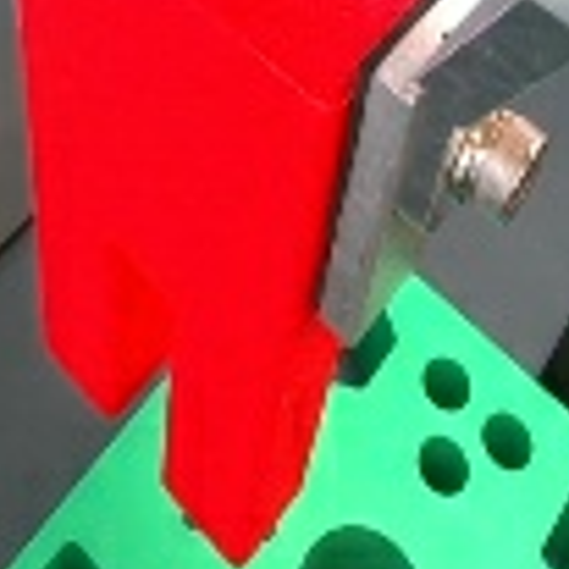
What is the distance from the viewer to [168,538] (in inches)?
13.88

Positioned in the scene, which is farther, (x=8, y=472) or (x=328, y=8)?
(x=8, y=472)

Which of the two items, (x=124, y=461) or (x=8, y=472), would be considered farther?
(x=8, y=472)

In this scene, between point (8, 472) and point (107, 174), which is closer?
point (107, 174)

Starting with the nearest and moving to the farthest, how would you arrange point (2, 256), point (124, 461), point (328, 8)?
1. point (328, 8)
2. point (124, 461)
3. point (2, 256)

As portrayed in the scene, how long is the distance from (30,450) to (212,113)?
322mm

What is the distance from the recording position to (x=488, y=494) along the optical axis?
384mm

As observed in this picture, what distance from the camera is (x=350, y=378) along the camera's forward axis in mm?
462

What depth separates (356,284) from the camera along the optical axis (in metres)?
0.128

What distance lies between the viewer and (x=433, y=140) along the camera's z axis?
0.364 feet

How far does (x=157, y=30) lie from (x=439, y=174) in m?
0.043

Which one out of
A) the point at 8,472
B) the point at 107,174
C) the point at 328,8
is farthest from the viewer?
the point at 8,472

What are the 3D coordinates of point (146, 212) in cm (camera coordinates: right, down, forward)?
(-2.4, -0.9, 14.7)

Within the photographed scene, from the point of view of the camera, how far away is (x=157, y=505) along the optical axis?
0.358 m

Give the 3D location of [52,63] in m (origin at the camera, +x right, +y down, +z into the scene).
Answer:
(-0.040, -0.029, 0.147)

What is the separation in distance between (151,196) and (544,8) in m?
0.069

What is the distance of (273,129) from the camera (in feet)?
0.389

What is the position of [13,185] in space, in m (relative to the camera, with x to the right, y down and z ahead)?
(-0.150, -0.042, 0.465)

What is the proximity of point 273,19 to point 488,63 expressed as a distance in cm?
3.0

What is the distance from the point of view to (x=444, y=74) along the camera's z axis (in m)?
0.106

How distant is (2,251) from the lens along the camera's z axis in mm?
465

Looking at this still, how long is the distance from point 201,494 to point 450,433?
234 mm

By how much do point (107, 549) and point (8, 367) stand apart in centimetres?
12.3
